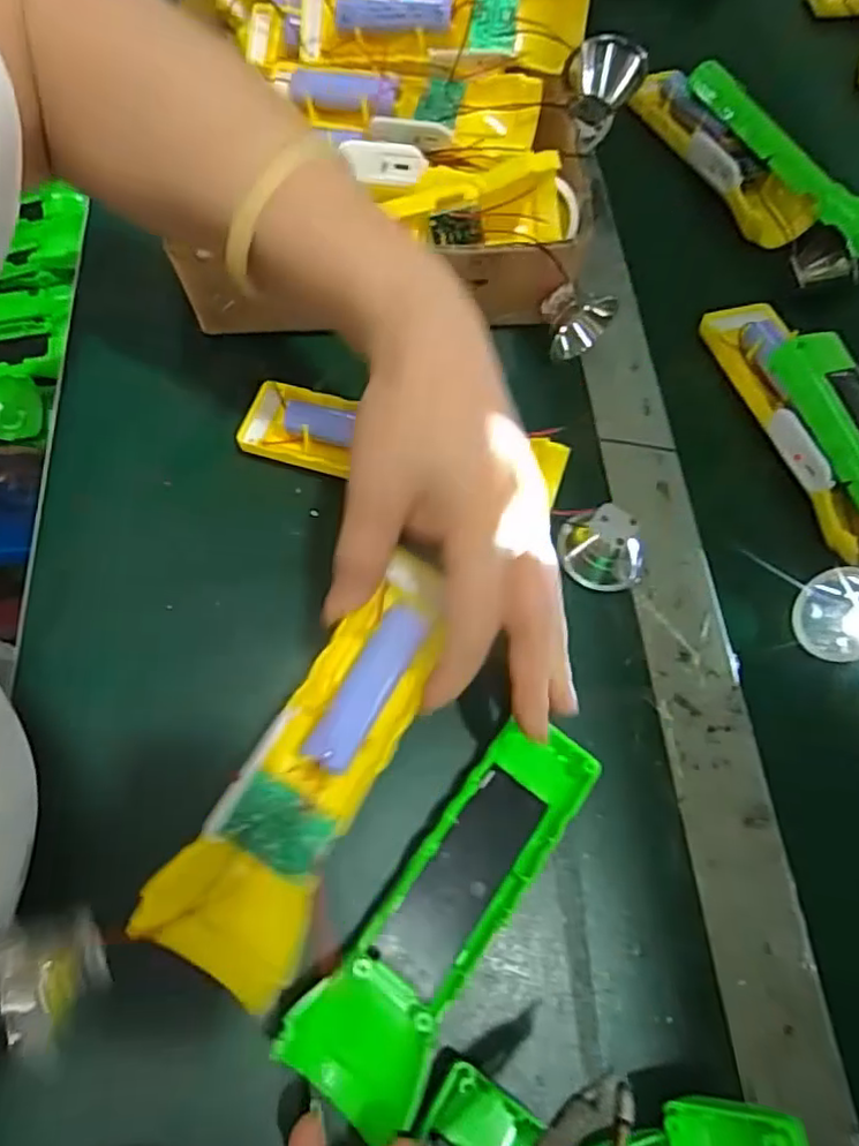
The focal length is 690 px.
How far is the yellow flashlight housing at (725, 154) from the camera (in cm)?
45.6
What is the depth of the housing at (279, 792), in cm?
24.8
